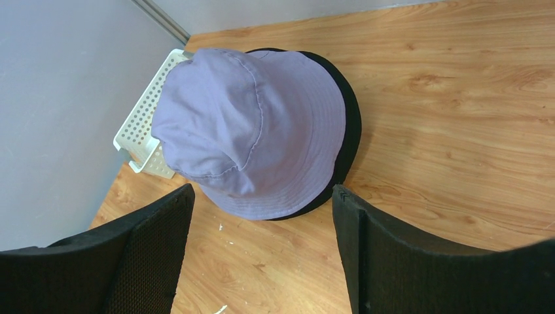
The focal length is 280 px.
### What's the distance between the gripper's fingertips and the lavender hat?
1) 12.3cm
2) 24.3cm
1

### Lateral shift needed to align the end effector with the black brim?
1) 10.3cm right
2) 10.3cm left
1

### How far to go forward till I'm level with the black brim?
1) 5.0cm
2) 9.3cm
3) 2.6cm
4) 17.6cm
4

